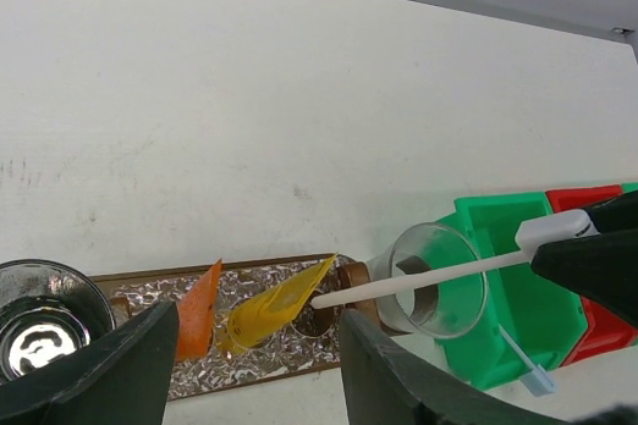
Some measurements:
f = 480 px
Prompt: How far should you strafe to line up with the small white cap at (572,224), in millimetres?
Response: 120 millimeters to the right

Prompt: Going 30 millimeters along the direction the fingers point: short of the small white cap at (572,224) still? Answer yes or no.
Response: Yes

